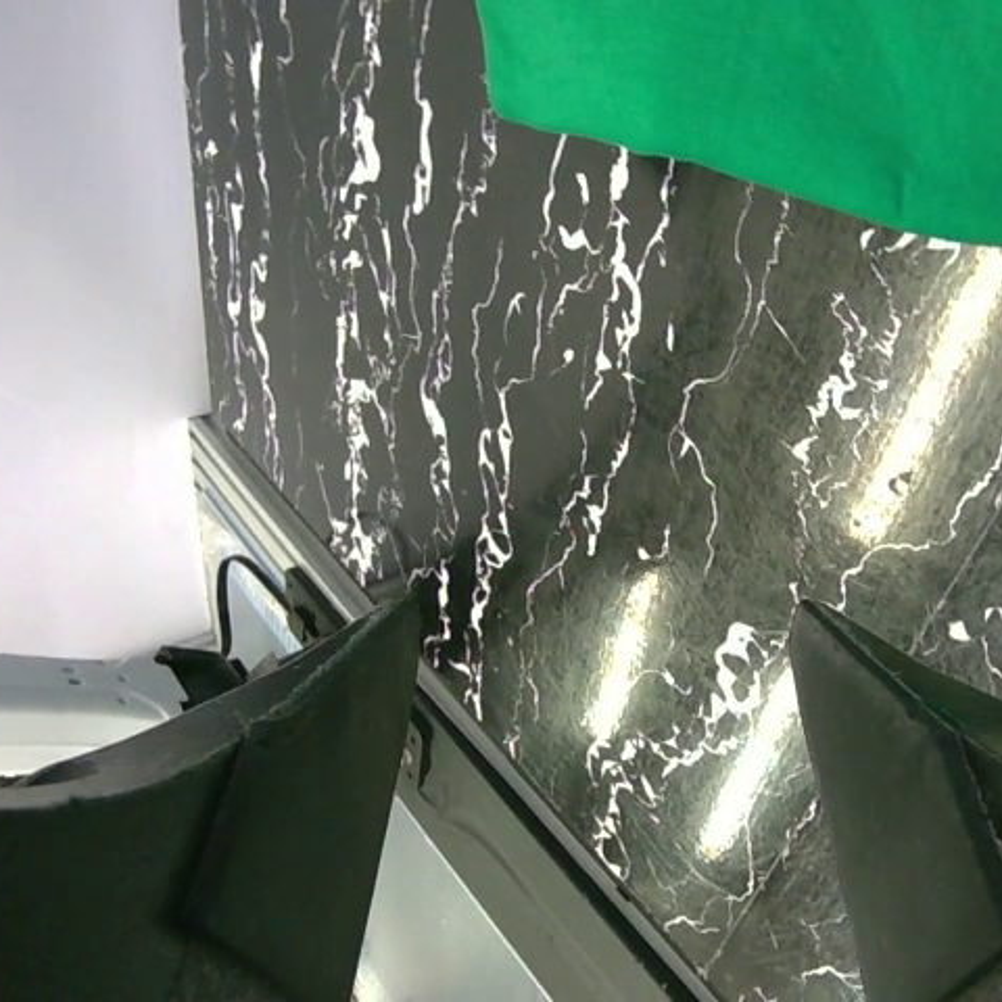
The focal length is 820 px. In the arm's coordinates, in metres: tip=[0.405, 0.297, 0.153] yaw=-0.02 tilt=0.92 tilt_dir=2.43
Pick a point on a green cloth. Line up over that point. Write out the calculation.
Green cloth: pixel (959, 120)
Going straight down, the gripper lands at: (945, 462)
Gap right in the picture: about 0.003 m
Gap up in the picture: about 0.091 m
Picture right, in the arm's axes = (cos(yaw), sin(yaw)) = (cos(-0.02), sin(-0.02)) = (1.000, -0.020)
Picture up, in the arm's axes = (-sin(yaw), cos(yaw)) = (0.020, 1.000)
Move = gap right * picture right + gap up * picture up = 0.003 * (1.000, -0.020) + 0.091 * (0.020, 1.000) = (0.005, 0.091) m
Goal = tip + move = (0.405, 0.297) + (0.005, 0.091) = (0.410, 0.388) m
Length of the move = sqrt(0.005^2 + 0.091^2) = 0.091 m
Lined up before the move (within 0.02 m)? 0.091 >= 0.02, so no
